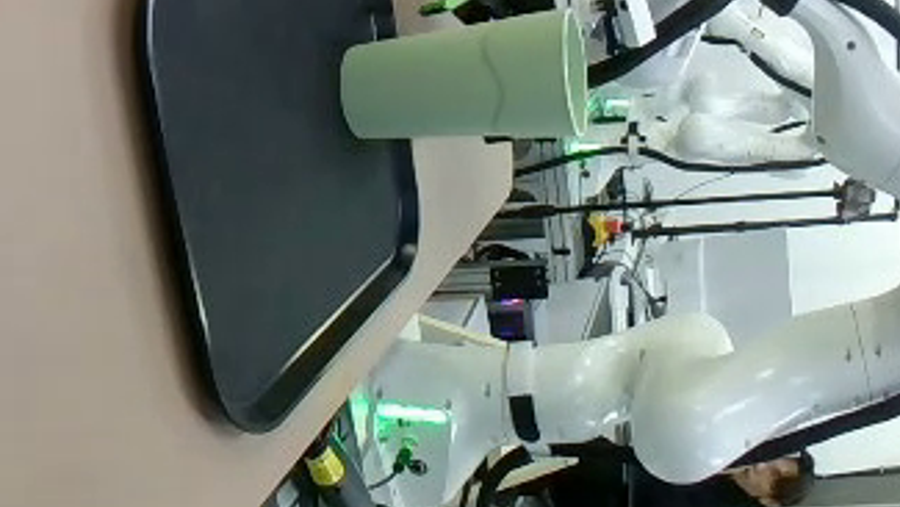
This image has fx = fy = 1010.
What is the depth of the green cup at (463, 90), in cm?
66.4
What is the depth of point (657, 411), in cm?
97.0
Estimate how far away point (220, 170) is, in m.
0.510
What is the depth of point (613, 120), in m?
2.494
